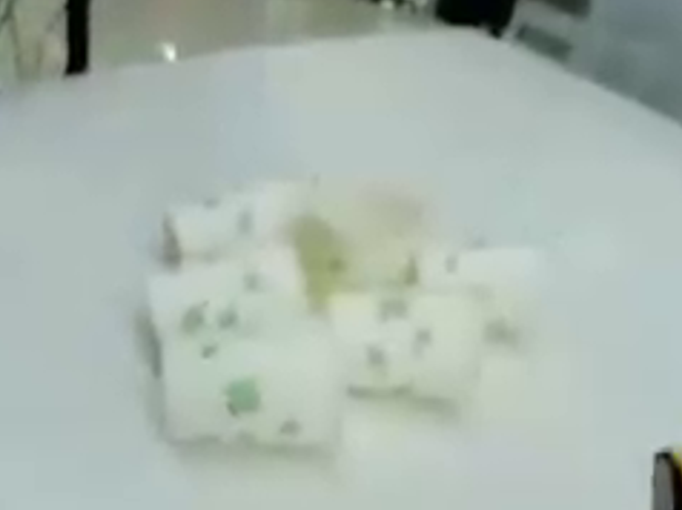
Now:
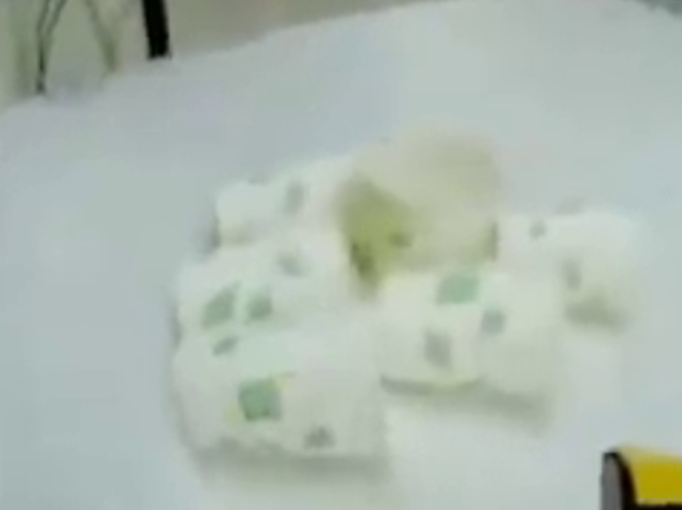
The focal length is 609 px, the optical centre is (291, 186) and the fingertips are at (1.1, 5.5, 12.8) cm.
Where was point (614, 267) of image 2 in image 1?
[521, 297]
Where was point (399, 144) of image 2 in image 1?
[342, 185]
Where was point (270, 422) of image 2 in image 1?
[250, 415]
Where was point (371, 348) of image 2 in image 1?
[331, 357]
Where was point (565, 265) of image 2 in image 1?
[481, 293]
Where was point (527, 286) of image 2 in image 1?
[449, 310]
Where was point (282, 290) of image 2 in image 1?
[247, 304]
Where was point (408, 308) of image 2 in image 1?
[353, 324]
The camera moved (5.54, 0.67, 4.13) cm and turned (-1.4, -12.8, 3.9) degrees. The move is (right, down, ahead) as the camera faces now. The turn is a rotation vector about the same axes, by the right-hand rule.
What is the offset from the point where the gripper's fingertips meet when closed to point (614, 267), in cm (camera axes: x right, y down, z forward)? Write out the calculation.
Match in image 1: (521, 297)
Lens distortion: too large to triangulate
Depth: about 27.0 cm
Right of the camera: about 16.0 cm
Down from the camera: about 4.1 cm
From the fingertips = (right, down, depth) - fingertips = (16.0, 4.1, 27.0) - (1.1, 5.5, 12.8) = (14.9, -1.4, 14.2) cm
Between the fingers? no
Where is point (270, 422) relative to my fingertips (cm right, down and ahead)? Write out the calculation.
Match in image 1: (250, 415)
Lens distortion: small
Without the rotation = (250, 415) rotated by (1.4, 12.8, -3.9) degrees = (402, 399)
Shift in x = 402 - 270 = 132 px
Pixels from centre = 402 - 291 = 111 px
Depth = (focal length * move right - pixels from centre * move ahead) / shift = (609 * 5.54 - 111 * 4.13) / 132 = (3373.86 - 458.43) / 132 = 2915.43 / 132 = 22.1 cm
Right of the camera: about -0.8 cm
Down from the camera: about 9.0 cm
From the fingertips = (right, down, depth) - fingertips = (-0.8, 9.0, 22.1) - (1.1, 5.5, 12.8) = (-1.9, 3.5, 9.3) cm
Between the fingers? no
